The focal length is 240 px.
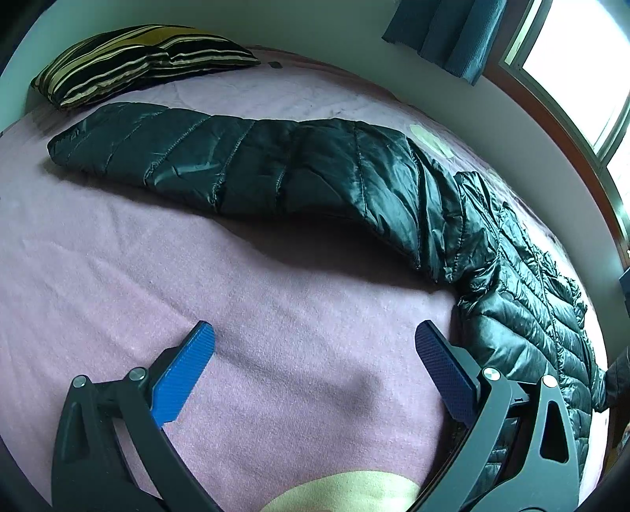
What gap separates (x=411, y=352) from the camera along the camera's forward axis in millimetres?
134

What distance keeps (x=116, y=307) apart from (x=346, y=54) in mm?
779

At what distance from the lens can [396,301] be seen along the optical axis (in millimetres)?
153

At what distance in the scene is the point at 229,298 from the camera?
11.9cm

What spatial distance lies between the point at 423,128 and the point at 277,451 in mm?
580

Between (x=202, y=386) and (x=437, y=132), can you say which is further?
(x=437, y=132)

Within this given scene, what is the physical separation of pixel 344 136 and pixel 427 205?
83 mm

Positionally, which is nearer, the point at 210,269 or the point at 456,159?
the point at 210,269

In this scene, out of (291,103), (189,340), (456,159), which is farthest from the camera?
(456,159)

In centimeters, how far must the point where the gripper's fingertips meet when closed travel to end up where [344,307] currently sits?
2.1

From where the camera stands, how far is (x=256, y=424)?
3.44 inches

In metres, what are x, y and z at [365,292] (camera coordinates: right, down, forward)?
(0.033, 0.023, 0.149)

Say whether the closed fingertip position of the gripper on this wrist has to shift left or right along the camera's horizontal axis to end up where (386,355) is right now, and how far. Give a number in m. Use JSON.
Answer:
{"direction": "right", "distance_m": 0.043}

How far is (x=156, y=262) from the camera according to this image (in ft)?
0.38

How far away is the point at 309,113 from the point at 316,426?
342 millimetres

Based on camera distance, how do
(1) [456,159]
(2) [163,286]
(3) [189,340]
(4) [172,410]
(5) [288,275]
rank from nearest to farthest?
(4) [172,410] → (3) [189,340] → (2) [163,286] → (5) [288,275] → (1) [456,159]

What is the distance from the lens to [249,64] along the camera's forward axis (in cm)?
36.6

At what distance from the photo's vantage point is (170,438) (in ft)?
0.23

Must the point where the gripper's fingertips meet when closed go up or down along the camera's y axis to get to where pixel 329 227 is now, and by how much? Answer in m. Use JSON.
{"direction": "up", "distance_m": 0.054}

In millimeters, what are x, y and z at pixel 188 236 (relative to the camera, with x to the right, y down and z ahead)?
(-74, -12, 131)

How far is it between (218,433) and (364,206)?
13.8 centimetres

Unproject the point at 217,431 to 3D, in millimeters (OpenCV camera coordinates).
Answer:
(-42, 76, 80)

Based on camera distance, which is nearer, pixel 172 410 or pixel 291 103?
pixel 172 410

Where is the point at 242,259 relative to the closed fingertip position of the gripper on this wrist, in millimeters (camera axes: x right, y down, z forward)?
(-40, -33, 4)

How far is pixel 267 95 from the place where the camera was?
29.5 cm

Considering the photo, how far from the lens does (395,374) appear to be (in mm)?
122

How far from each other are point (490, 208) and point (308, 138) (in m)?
0.25
